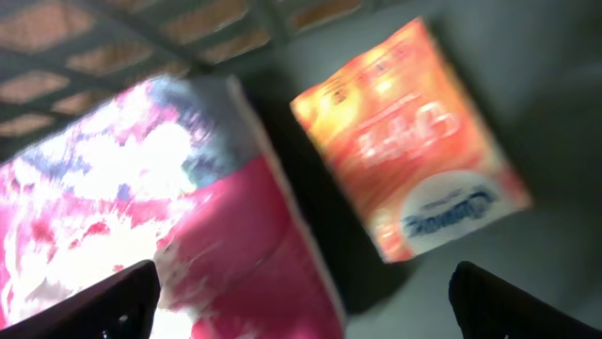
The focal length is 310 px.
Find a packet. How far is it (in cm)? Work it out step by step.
Location: (389, 121)
Edge pixels: (353, 59), (461, 236)
Size in the image = √((461 − 353)² + (236 − 59)²) = 207 px
Real size ≈ 7.1 cm
Distance = focal length × real size / size in the image = 310 × 7.1 / 207 = 10.6 cm
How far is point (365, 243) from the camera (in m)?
0.14
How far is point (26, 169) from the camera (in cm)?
10.8
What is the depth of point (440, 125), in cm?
10.0
